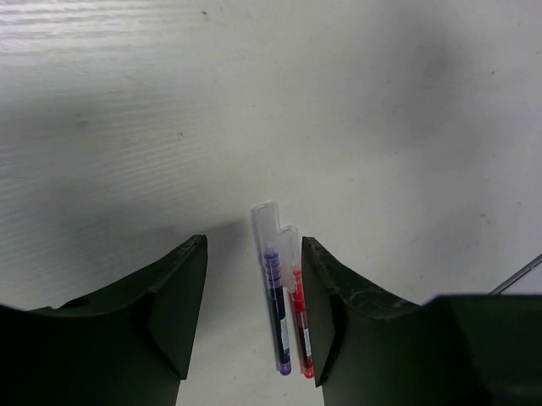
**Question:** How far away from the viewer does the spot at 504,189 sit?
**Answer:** Approx. 0.364 m

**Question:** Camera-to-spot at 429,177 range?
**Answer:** Approx. 0.277 m

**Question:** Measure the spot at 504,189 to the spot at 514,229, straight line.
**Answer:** Approx. 0.089 m

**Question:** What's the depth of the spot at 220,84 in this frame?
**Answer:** Approx. 0.157 m

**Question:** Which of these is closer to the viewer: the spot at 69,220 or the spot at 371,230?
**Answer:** The spot at 69,220

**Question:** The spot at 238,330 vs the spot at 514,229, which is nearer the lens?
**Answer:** The spot at 238,330

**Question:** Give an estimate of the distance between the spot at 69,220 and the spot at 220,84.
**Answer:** Approx. 0.091 m

